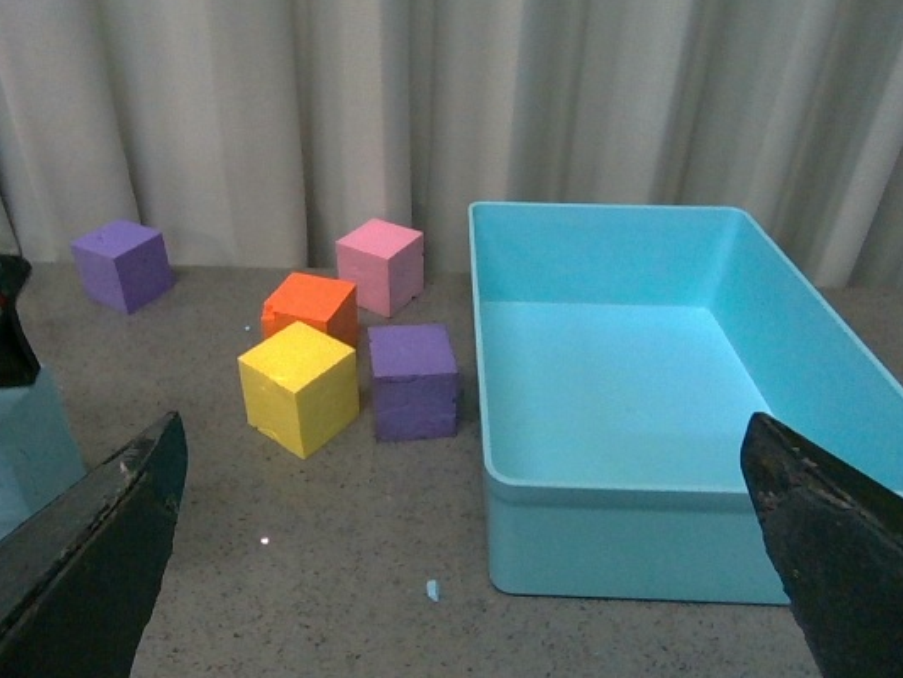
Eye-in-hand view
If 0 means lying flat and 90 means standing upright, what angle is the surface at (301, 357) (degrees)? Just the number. 1
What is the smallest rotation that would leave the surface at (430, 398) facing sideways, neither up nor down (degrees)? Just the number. 1
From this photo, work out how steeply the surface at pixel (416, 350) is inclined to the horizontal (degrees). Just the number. 1
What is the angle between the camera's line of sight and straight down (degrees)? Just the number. 55
